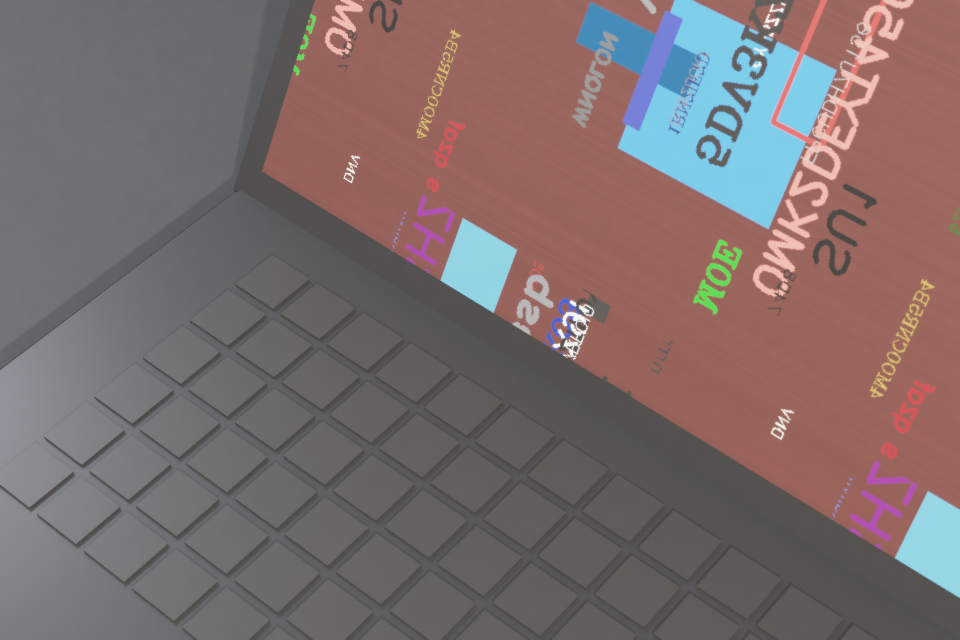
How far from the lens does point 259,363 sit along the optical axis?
0.535m

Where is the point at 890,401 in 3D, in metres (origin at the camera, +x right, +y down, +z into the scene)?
(0.105, 0.021, 0.472)

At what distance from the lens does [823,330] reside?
0.480 meters

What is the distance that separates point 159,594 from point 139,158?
184 mm

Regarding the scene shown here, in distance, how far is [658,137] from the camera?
498 mm

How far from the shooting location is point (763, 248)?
486 millimetres

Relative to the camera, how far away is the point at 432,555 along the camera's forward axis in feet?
1.607

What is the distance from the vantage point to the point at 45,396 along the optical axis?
529 millimetres

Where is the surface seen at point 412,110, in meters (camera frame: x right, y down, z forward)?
(-0.020, -0.062, 0.543)

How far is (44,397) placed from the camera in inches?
20.82

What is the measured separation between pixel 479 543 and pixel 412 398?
54 millimetres

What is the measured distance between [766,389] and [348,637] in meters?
0.129

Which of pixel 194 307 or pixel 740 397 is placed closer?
pixel 740 397

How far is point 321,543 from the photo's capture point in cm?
49.2

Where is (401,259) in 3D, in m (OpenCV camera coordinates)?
(-0.024, -0.018, 0.554)

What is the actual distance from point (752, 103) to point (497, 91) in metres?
0.080

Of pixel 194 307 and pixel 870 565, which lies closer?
pixel 870 565

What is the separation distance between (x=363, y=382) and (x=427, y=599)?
0.078 m

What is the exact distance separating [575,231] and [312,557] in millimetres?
117

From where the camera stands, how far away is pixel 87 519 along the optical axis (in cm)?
49.8
